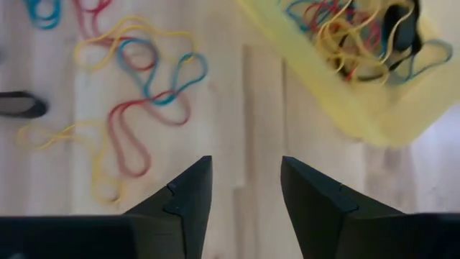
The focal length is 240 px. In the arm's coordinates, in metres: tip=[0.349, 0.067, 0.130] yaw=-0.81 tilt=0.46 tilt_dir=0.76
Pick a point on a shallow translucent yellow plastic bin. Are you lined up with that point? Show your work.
Shallow translucent yellow plastic bin: at (384, 114)
Going straight down, the gripper lands at: (239, 158)
Offset right in the image ≈ 0.161 m
Offset up in the image ≈ 0.049 m
Image right, in the arm's axes = (cos(yaw), sin(yaw)) = (cos(-0.81), sin(-0.81)) = (0.689, -0.724)
Image up, in the arm's axes = (-sin(yaw), cos(yaw)) = (0.724, 0.689)
Move = offset right × image right + offset up × image up = 0.161 × (0.689, -0.724) + 0.049 × (0.724, 0.689) = (0.146, -0.083) m
Goal = tip + move = (0.349, 0.067) + (0.146, -0.083) = (0.495, -0.016) m
Length of the move = √(0.146² + (-0.083)²) = 0.168 m
Lined up (within 0.02 m)? 0.168 ≥ 0.02, so no
